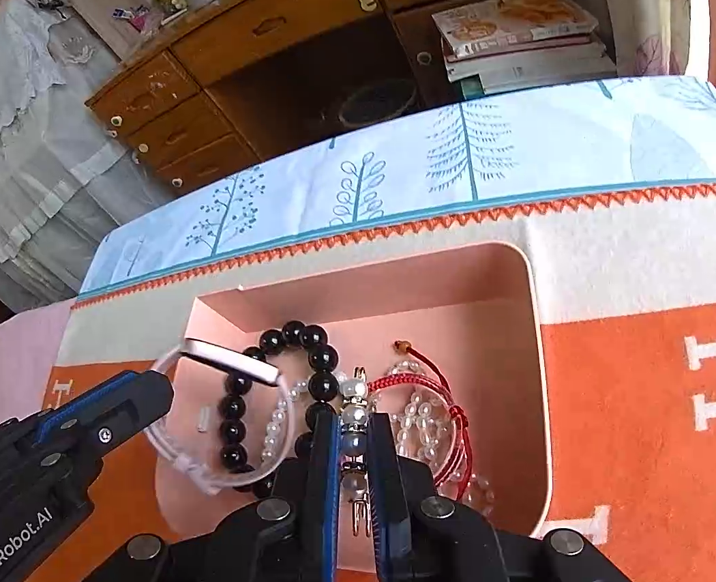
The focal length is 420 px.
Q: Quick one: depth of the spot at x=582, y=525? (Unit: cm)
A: 13.2cm
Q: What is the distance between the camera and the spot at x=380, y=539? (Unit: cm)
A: 7.1cm
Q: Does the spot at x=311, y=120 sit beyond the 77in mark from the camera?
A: no
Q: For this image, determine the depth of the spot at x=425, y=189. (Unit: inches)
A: 10.4in
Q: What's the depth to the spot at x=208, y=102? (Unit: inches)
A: 37.7in
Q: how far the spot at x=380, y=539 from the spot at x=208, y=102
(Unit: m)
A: 1.110m
